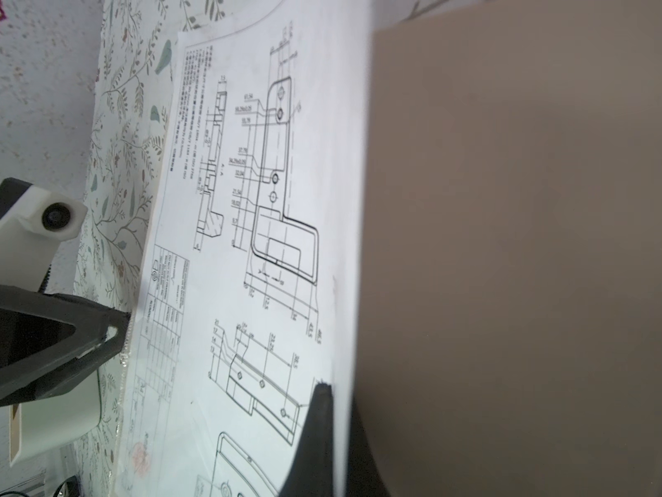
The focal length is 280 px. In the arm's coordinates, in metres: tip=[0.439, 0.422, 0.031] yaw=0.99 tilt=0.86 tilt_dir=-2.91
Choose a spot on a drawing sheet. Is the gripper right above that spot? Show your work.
Drawing sheet: at (243, 326)
Spot straight below the gripper: (334, 397)
Offset right in the image ≈ -0.051 m
Offset up in the image ≈ 0.016 m
Image right, in the arm's axes = (cos(yaw), sin(yaw)) = (cos(0.99), sin(0.99)) = (0.549, 0.836)
Image up, in the arm's axes = (-sin(yaw), cos(yaw)) = (-0.836, 0.549)
Move = offset right · image right + offset up · image up = -0.051 · (0.549, 0.836) + 0.016 · (-0.836, 0.549) = (-0.041, -0.034) m
Goal = tip + move = (0.439, 0.422) + (-0.041, -0.034) = (0.398, 0.388) m
Length of the move = √((-0.041)² + (-0.034)²) = 0.053 m
Lined up (within 0.02 m)? 0.053 ≥ 0.02, so no
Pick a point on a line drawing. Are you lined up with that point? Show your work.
Line drawing: at (249, 371)
Spot straight below the gripper: (334, 397)
Offset right in the image ≈ -0.047 m
Offset up in the image ≈ -0.002 m
Image right, in the arm's axes = (cos(yaw), sin(yaw)) = (cos(0.99), sin(0.99)) = (0.549, 0.836)
Image up, in the arm's axes = (-sin(yaw), cos(yaw)) = (-0.836, 0.549)
Move = offset right · image right + offset up · image up = -0.047 · (0.549, 0.836) + (-0.002) · (-0.836, 0.549) = (-0.024, -0.040) m
Goal = tip + move = (0.439, 0.422) + (-0.024, -0.040) = (0.415, 0.382) m
Length of the move = √((-0.024)² + (-0.040)²) = 0.047 m
Lined up (within 0.02 m)? 0.047 ≥ 0.02, so no
